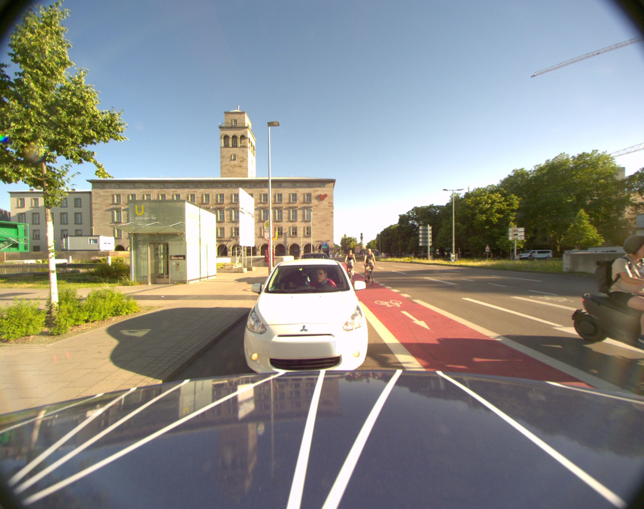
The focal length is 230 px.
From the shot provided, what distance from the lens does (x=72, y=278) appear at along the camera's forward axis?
13601mm

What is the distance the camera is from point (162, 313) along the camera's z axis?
249 inches

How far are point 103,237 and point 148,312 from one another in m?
54.6

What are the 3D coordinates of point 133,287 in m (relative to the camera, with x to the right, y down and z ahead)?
(-9.29, 1.48, 11.07)

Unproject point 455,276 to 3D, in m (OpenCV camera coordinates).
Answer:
(8.38, 1.25, 14.30)

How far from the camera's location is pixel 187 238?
37.7 feet

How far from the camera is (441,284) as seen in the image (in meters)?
11.1

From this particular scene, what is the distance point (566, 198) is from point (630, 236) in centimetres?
1918

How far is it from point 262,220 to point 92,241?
32.8 metres

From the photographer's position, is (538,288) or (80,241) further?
(80,241)

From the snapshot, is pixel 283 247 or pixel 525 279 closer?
pixel 525 279

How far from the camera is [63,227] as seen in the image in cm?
5831

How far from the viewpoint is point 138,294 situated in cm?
919

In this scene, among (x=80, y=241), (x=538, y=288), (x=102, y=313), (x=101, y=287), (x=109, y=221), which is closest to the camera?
(x=102, y=313)

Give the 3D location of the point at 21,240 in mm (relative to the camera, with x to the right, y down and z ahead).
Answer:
(-63347, -3507, 47431)

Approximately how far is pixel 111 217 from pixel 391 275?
69.3 metres

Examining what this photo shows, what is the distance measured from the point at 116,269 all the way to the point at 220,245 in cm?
4437

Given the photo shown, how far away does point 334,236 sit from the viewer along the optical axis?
5620 cm

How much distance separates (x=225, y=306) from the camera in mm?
7081

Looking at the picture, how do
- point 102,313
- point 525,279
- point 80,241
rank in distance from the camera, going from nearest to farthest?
point 102,313
point 525,279
point 80,241

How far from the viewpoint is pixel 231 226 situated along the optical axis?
5560 centimetres

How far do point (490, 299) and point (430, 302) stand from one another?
7.01ft

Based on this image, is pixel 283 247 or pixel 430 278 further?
pixel 283 247
